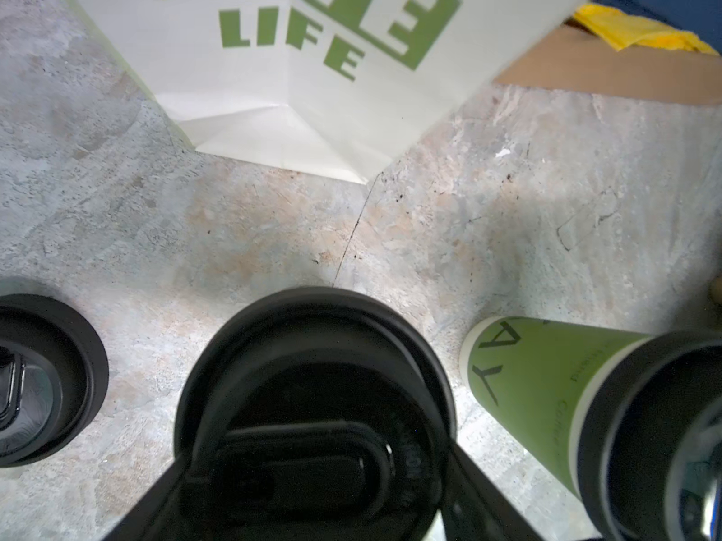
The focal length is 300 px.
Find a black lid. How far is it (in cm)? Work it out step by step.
Location: (4, 382)
Endpoints: (2, 297), (2, 465)
Apparent size = 465 − 297 = 168 px
Actual size ≈ 8.3 cm
Distance = focal length × actual size / apparent size = 300 × 8.3 / 168 = 14.8 cm
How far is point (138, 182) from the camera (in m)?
0.18
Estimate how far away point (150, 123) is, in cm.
18.0
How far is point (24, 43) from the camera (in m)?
0.17
